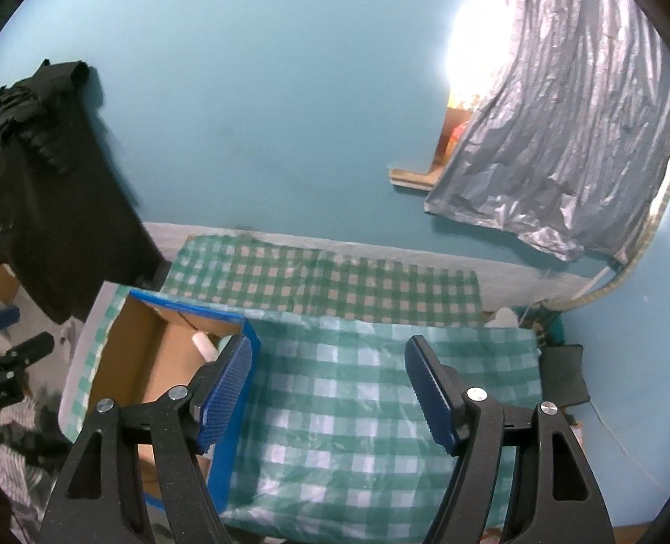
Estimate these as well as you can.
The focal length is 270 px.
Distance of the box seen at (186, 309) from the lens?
It's 35.8 centimeters away.
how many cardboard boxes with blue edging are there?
just one
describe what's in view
A black gripper with two blue-padded fingers is over a green and white checkered table cover with an open blue-edged cardboard box on it, in front of a blue wall with a silvery sheet hanging at the window and a dark garment at the left.
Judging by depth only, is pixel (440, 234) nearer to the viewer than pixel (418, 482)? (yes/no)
No.
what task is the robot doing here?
unclear, maybe moving items into or out of a box
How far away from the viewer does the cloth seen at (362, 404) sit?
I'd say 38.8 centimeters.
